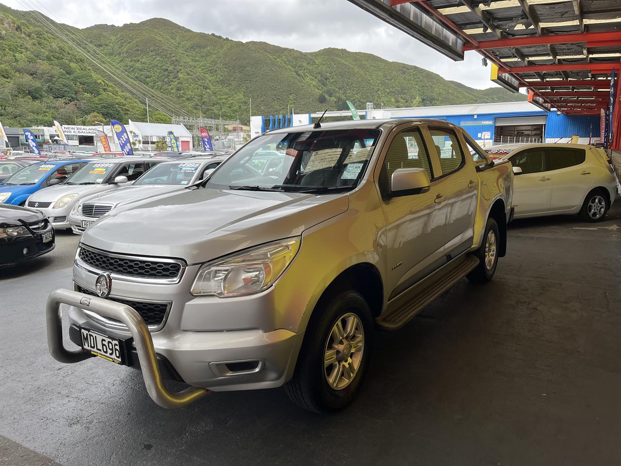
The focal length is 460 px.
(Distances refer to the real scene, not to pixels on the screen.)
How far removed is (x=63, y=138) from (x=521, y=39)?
166 feet

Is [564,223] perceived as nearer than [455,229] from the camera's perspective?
No

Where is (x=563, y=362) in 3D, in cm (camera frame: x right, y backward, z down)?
(194, -351, 99)

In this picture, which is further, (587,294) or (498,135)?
(498,135)

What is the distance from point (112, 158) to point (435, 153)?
10.0 metres

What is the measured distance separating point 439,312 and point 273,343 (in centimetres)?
275

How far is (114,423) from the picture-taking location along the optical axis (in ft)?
9.37

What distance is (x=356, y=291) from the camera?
288 cm

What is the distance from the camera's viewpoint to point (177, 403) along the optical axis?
228 cm

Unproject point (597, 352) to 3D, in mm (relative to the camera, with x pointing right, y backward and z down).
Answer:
(2310, -3688, 957)

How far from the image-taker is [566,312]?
456cm

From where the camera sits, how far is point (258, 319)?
2285mm

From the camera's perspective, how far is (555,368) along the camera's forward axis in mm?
3426

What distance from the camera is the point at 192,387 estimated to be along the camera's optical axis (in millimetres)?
2412

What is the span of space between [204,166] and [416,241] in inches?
252

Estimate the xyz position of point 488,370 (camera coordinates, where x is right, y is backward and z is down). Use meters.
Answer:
(1.32, -3.40, 1.02)

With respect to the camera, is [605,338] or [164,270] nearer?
[164,270]

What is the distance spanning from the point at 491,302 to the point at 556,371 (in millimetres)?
1525

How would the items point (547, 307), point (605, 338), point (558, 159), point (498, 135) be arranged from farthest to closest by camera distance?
point (498, 135)
point (558, 159)
point (547, 307)
point (605, 338)

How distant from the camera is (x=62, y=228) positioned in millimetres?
9477

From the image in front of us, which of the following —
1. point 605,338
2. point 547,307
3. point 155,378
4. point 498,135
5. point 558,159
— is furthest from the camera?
point 498,135

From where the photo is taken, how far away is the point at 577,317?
444 centimetres

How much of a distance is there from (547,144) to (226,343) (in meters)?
8.86
